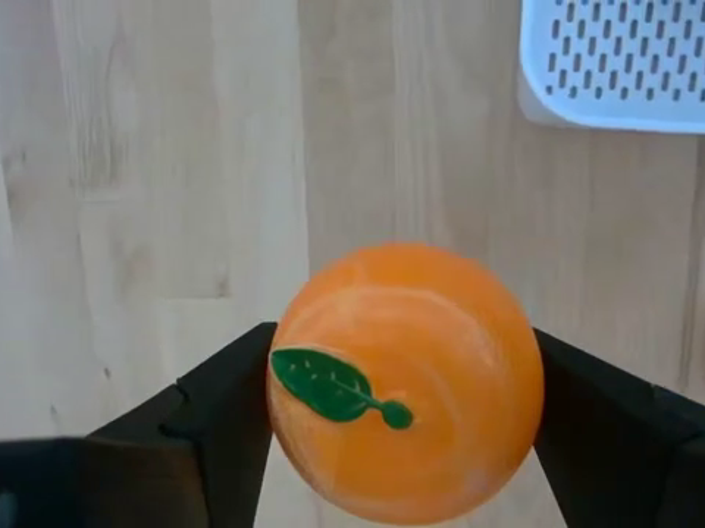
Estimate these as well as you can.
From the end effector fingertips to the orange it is 3 cm.
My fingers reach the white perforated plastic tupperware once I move 10 cm to the right, 7 cm up and 14 cm forward.
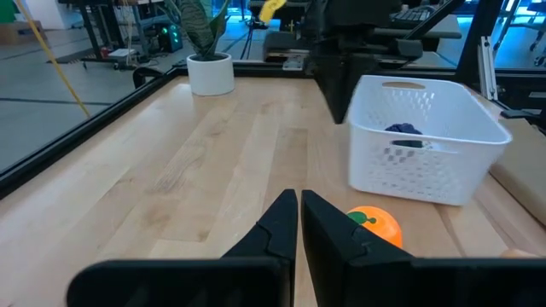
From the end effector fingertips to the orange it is 14 cm.
